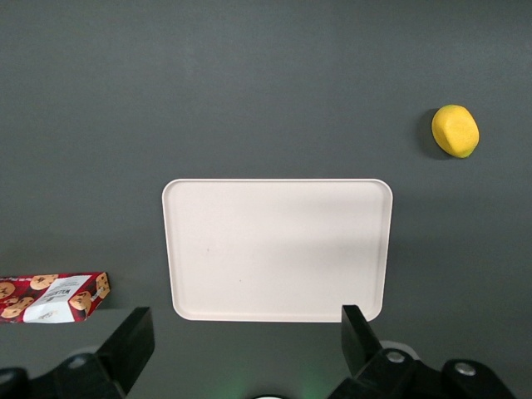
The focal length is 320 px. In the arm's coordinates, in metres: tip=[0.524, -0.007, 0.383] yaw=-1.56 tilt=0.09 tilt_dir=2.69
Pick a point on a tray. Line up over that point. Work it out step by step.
Tray: at (278, 248)
Where the gripper would land: (268, 180)
Error right in the picture ≈ 0.015 m
Error up in the picture ≈ -0.121 m
Picture right, in the arm's axes = (cos(yaw), sin(yaw)) = (cos(-1.56), sin(-1.56)) = (0.011, -1.000)
Picture up, in the arm's axes = (-sin(yaw), cos(yaw)) = (1.000, 0.011)
Move = error right × picture right + error up × picture up = 0.015 × (0.011, -1.000) + (-0.121) × (1.000, 0.011) = (-0.121, -0.016) m
Goal = tip + move = (0.524, -0.007) + (-0.121, -0.016) = (0.403, -0.023) m
Length of the move = √((-0.121)² + (-0.016)²) = 0.122 m
Lined up before moving (within 0.02 m)? 0.122 ≥ 0.02, so no
